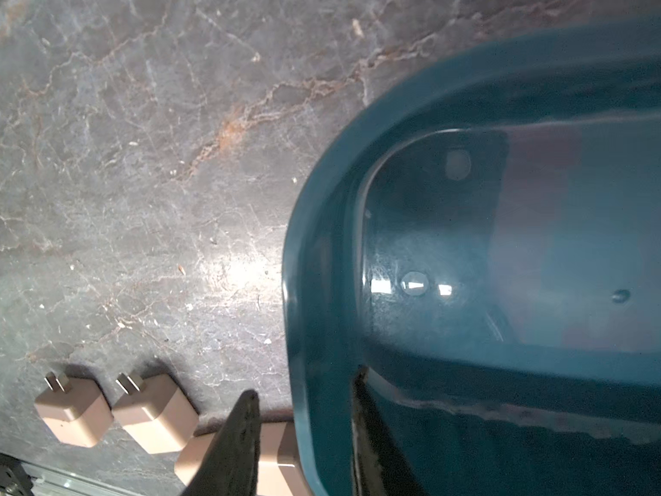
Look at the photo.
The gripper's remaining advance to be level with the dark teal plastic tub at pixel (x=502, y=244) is 1.9 inches.
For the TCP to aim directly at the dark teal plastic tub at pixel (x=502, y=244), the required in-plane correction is 3.3 inches right and 1.4 inches up.
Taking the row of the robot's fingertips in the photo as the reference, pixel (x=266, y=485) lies below it.
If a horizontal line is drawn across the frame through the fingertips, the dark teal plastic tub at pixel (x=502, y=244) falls above it.
